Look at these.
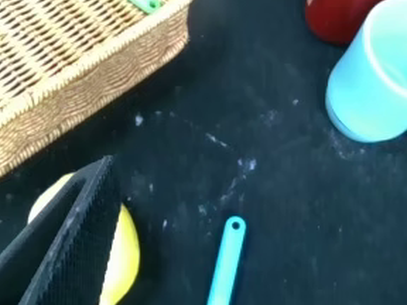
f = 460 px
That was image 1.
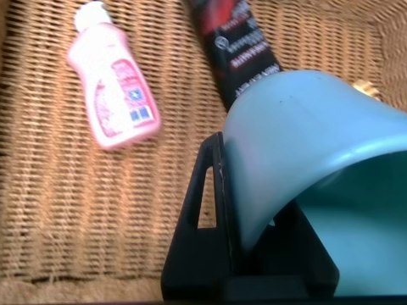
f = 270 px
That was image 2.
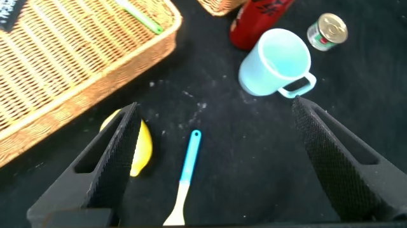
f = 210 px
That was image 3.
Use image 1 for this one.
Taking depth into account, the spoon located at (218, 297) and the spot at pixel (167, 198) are 0.079 metres apart.
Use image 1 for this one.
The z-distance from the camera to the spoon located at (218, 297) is 0.300 metres.
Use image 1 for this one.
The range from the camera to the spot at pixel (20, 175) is 0.327 metres.
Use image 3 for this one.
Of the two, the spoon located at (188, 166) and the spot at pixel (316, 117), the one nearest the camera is the spot at pixel (316, 117).
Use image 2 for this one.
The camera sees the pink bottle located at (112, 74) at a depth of 0.212 metres.
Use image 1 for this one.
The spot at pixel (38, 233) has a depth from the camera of 0.093 metres.
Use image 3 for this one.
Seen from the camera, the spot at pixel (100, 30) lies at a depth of 0.324 metres.
